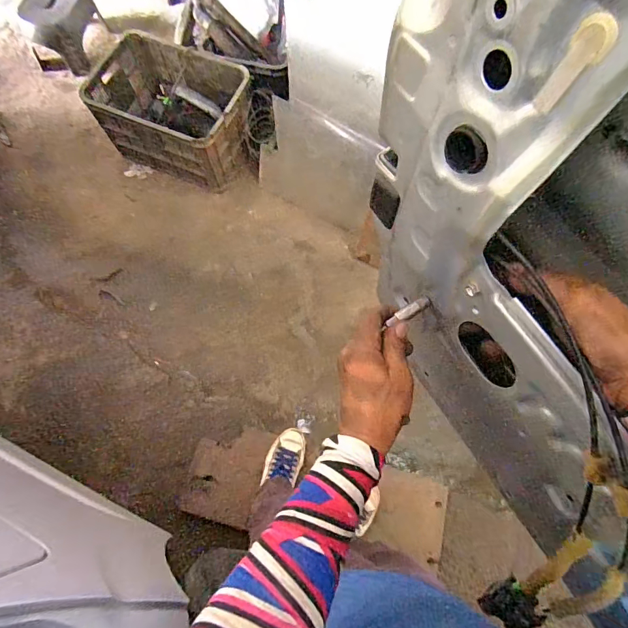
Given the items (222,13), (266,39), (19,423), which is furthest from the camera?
(266,39)

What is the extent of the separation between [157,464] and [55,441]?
316 mm

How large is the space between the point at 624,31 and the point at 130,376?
1477 mm

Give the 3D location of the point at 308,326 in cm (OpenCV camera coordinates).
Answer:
(-2.0, 4.4, 146.6)

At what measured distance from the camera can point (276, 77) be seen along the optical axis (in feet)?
5.190

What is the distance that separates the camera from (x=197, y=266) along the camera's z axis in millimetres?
1583

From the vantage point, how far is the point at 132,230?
5.373 feet

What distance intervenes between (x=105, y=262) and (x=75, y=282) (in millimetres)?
128

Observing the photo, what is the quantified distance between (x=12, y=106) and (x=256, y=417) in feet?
5.710

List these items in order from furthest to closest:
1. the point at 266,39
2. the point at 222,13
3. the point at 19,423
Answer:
the point at 266,39 > the point at 222,13 > the point at 19,423

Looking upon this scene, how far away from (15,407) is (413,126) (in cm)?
153.1

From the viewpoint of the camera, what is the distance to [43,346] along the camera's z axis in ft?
4.710

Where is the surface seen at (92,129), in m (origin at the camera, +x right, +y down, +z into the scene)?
(-0.972, -0.809, 1.763)

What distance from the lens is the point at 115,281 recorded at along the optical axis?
4.991 feet

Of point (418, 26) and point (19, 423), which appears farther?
point (19, 423)

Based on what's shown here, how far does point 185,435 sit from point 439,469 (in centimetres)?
82.8

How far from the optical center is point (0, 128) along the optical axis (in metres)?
1.747

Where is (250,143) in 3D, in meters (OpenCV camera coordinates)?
(-0.247, -0.659, 1.557)

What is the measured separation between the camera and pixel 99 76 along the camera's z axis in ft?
5.057

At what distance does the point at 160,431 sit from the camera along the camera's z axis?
129.8cm

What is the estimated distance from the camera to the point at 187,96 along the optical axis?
167.7 centimetres

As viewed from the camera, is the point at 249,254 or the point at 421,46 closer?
the point at 421,46
